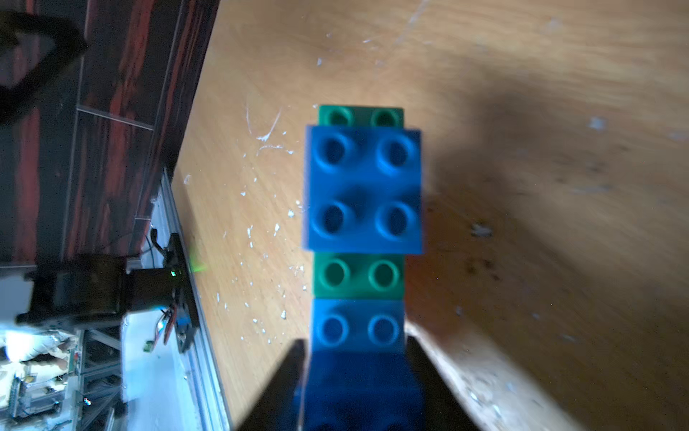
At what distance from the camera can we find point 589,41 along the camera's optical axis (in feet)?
0.310

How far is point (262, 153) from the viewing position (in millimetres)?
262

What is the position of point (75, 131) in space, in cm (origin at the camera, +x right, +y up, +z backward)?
(-53.5, 15.2, -47.4)

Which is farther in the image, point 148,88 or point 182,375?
point 148,88

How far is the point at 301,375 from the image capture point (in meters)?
0.077

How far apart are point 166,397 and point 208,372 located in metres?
0.196

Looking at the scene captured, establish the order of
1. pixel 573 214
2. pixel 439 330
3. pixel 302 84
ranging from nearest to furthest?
pixel 573 214 < pixel 439 330 < pixel 302 84

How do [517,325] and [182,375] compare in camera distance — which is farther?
[182,375]

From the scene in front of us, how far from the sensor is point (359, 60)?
0.177m

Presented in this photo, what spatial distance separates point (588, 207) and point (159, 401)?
0.627 meters

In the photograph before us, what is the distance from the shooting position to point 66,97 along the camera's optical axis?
44.4cm

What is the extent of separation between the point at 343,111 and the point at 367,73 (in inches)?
4.11

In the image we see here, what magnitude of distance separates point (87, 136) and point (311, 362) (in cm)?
68.8

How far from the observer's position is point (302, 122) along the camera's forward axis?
21.7 cm

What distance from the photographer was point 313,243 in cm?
7.1

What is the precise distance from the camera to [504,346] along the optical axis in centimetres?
10.4

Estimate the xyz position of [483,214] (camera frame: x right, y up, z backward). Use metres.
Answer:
(0.064, 0.000, -0.114)
